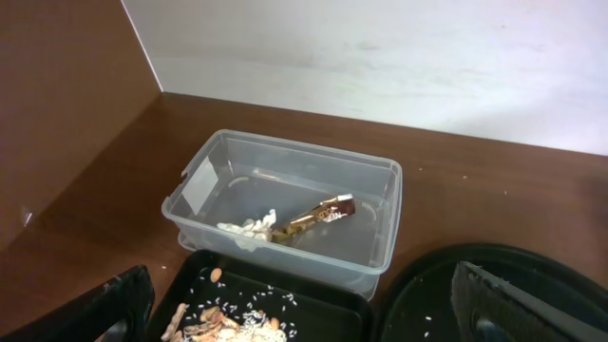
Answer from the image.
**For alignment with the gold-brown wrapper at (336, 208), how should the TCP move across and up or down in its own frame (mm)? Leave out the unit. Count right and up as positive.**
(52, -201)

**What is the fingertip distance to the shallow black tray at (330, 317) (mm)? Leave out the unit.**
363

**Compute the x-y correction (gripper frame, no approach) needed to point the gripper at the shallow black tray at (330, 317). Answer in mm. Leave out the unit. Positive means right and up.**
(35, -289)

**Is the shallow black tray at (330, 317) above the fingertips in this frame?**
no

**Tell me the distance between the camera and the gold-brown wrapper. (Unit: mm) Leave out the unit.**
500

